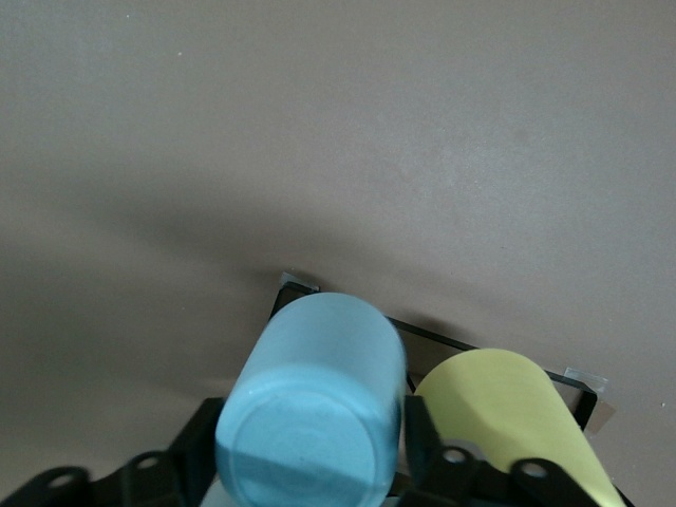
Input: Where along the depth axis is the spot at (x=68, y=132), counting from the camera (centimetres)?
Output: 26.9
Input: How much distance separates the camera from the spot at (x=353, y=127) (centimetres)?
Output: 26.4
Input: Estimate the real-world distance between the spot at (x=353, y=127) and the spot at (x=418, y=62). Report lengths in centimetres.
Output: 5.7
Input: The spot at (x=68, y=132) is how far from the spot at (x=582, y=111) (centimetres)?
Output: 33.5
